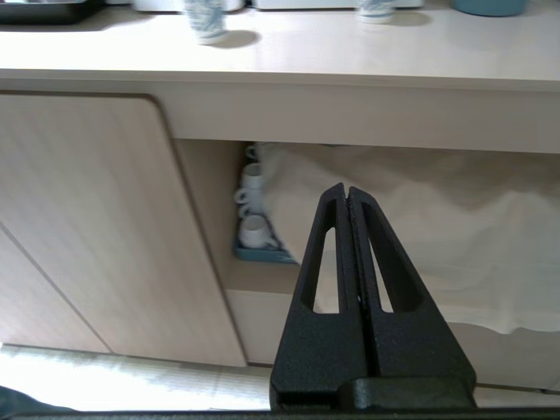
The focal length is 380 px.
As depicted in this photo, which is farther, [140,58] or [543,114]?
[140,58]

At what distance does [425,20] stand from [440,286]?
50.0 cm

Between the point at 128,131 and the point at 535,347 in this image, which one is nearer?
the point at 128,131

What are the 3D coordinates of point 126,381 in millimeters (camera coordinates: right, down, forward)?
(-439, 493, 1130)

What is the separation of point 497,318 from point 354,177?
405 mm

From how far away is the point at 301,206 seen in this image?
0.79m

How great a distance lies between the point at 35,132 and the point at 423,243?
0.69 meters

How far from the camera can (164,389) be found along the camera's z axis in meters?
1.10

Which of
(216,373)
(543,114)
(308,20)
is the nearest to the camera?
(543,114)

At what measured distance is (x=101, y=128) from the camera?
57.2cm

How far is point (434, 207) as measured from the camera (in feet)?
2.32

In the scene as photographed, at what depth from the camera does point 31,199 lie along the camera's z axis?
71.3cm

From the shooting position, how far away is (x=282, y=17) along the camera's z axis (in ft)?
2.03

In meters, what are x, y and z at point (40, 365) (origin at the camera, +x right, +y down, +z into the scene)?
(-0.711, 0.466, 1.196)

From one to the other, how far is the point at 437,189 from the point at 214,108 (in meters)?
0.44

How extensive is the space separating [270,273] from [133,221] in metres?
0.31

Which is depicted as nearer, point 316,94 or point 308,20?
point 316,94

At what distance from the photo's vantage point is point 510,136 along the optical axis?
471 mm

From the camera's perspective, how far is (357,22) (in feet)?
1.92

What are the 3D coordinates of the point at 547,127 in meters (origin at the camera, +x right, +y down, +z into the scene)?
(0.338, -0.105, 0.452)

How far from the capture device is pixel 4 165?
66.4cm

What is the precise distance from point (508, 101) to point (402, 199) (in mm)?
313

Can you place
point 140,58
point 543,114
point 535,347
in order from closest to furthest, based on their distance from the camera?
1. point 543,114
2. point 140,58
3. point 535,347
